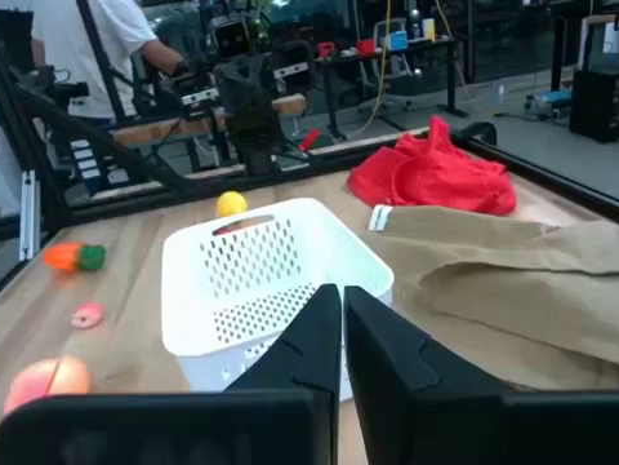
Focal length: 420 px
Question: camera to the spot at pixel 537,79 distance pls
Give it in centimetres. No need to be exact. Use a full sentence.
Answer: The spot at pixel 537,79 has a depth from the camera of 481 centimetres.

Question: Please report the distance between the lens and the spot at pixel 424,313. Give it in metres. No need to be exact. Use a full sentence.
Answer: The camera sees the spot at pixel 424,313 at a depth of 0.36 metres.

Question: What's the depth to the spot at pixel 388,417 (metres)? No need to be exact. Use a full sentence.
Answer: From the viewpoint of this photo, the spot at pixel 388,417 is 0.07 metres away.

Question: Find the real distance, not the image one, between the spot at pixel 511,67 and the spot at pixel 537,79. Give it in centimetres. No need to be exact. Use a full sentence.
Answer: The Euclidean distance from the spot at pixel 511,67 to the spot at pixel 537,79 measures 36 centimetres.

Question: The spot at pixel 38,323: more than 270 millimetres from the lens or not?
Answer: yes

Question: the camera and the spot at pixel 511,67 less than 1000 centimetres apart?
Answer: yes

